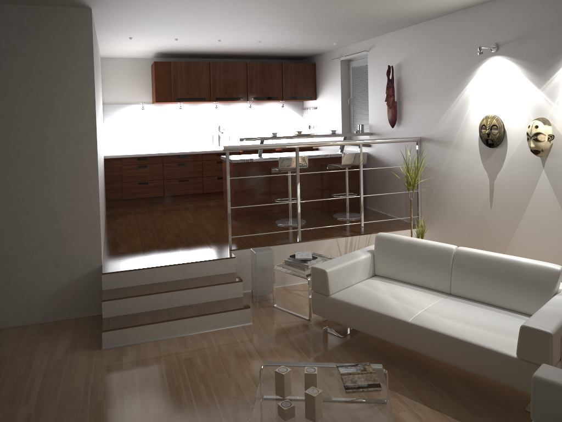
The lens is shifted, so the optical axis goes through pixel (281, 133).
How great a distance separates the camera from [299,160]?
19.0 ft

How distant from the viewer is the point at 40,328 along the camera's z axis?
13.7ft

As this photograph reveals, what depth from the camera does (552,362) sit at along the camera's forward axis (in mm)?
2618

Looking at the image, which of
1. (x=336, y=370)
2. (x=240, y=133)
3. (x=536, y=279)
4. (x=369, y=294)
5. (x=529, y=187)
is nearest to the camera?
(x=336, y=370)

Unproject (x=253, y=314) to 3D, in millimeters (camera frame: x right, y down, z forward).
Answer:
(-251, 1632, 4349)

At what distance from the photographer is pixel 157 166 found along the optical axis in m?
7.48

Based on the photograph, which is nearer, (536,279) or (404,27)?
(536,279)

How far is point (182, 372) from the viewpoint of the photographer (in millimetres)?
3387

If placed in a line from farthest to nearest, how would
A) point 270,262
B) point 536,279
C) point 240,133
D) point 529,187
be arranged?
point 240,133, point 270,262, point 529,187, point 536,279

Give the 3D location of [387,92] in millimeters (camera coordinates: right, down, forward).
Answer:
(1326, -514, 5970)

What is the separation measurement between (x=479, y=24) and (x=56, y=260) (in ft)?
14.8

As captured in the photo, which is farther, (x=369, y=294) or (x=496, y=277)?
(x=369, y=294)

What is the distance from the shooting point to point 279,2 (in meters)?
4.30

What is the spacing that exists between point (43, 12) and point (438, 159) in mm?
4182

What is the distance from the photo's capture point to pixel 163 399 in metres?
3.07

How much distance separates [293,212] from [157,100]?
9.20ft

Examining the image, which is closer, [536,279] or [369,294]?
[536,279]

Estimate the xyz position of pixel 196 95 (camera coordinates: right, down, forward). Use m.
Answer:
(-1.35, -0.61, 7.65)

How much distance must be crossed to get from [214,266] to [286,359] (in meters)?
1.28

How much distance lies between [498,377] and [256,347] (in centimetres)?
174

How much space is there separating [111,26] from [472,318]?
4.40 meters

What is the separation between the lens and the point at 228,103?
8.46 meters

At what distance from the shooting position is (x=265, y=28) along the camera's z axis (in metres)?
5.59
